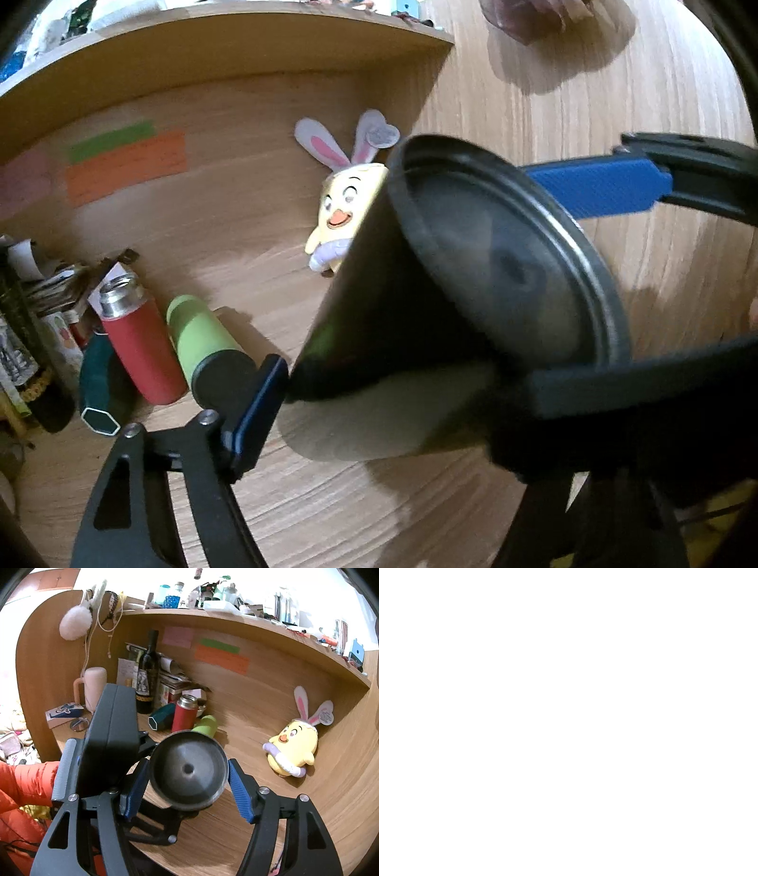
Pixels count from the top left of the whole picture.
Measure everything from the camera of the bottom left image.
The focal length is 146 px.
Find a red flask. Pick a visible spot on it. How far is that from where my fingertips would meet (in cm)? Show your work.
Where the fingertips would meet: pixel (187, 764), depth ≈ 12.9 cm
Red flask: pixel (185, 715), depth ≈ 39.3 cm
Forward = object depth − fingertip depth = 39.3 − 12.9 = 26.4 cm
Right of the fingertips ≈ -0.5 cm
Down from the fingertips ≈ -6.2 cm
Distance = √(forward² + right² + down²) = √(26.4² + (-0.5)² + (-6.2)²) = 27.1 cm
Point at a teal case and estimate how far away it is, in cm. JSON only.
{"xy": [161, 717], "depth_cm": 42.7}
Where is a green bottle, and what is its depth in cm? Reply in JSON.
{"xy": [206, 724], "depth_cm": 42.6}
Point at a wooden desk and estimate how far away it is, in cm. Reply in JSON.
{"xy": [237, 824], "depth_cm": 23.3}
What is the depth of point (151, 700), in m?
0.508
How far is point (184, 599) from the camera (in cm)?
28.5
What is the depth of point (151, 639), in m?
0.404
